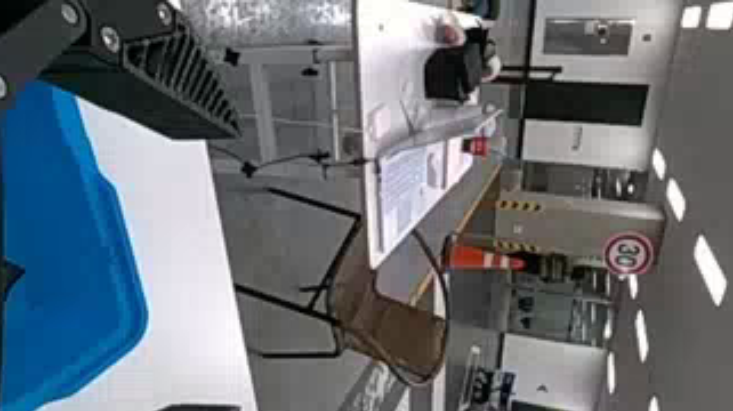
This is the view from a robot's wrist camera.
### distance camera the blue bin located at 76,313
1.2 ft

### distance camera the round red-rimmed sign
15.5 ft

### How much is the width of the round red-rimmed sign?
1.5 ft

